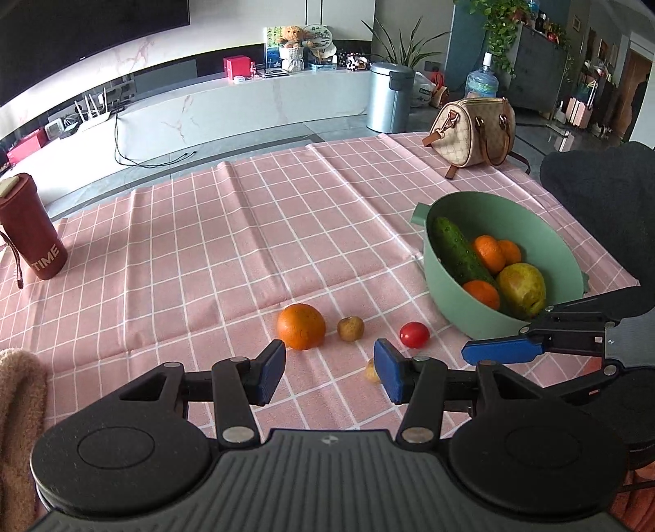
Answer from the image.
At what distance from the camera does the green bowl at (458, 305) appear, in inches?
approx. 9.7 inches

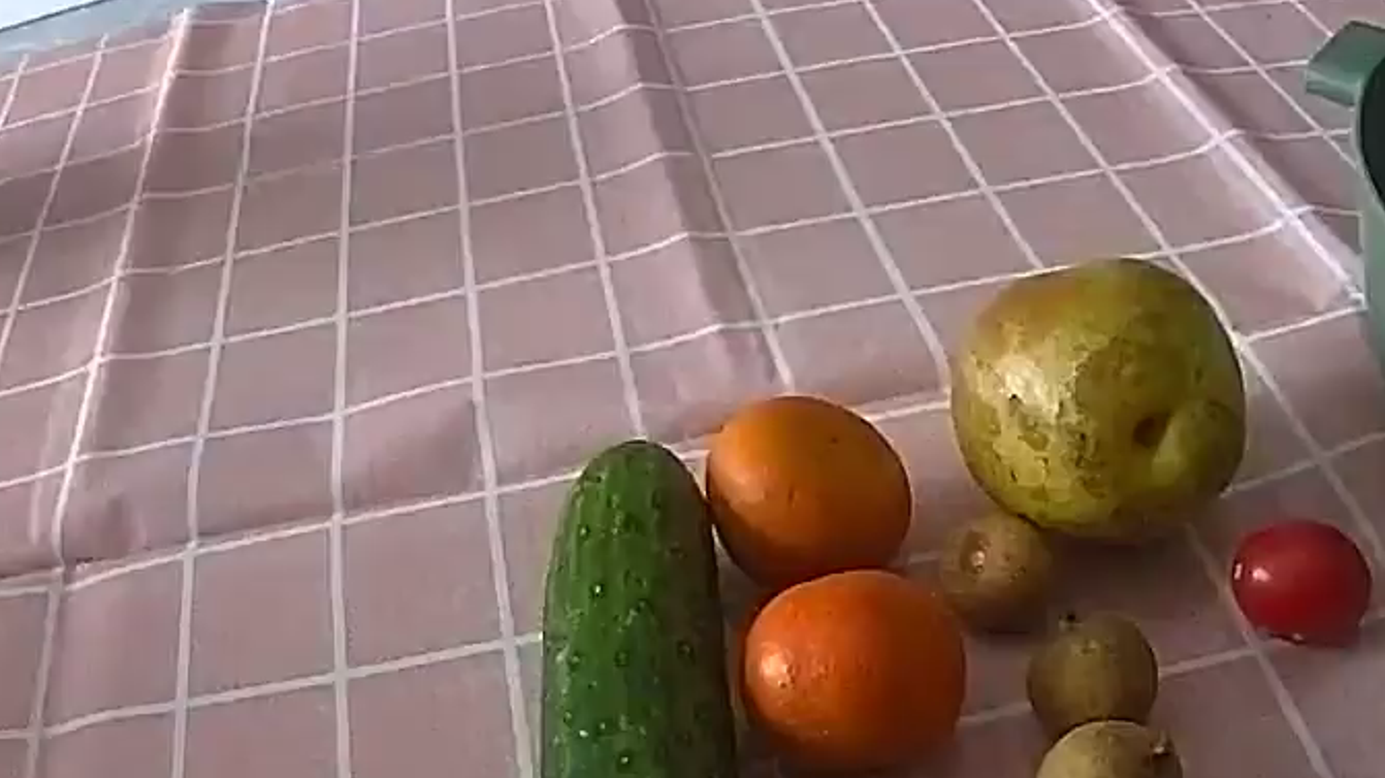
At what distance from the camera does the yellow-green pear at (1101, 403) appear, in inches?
approx. 11.6 inches

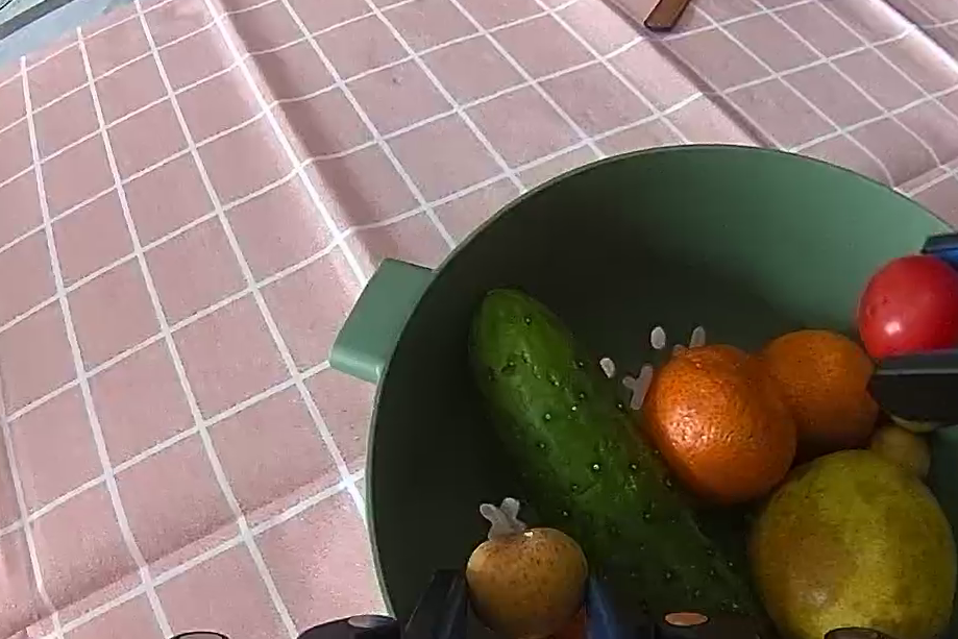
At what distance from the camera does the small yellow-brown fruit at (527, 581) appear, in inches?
approx. 5.7 inches

